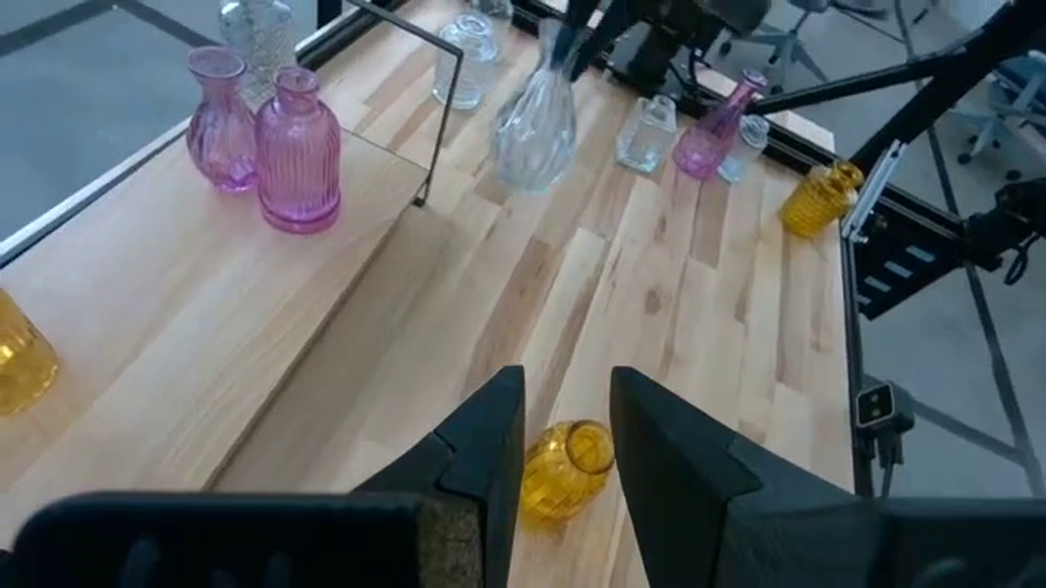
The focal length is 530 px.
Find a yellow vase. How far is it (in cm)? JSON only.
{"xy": [567, 466], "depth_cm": 33.9}
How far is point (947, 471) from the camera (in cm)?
185.1
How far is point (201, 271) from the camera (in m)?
0.40
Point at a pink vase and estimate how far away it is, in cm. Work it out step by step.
Location: (299, 131)
Opposite edges: (299, 67), (299, 232)
Span in the image = 232 - 67 = 165 px
Actual span ≈ 12.8 cm
Depth = focal length * actual span / span in the image = 530 * 12.8 / 165 = 41.1 cm
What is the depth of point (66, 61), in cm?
157.1
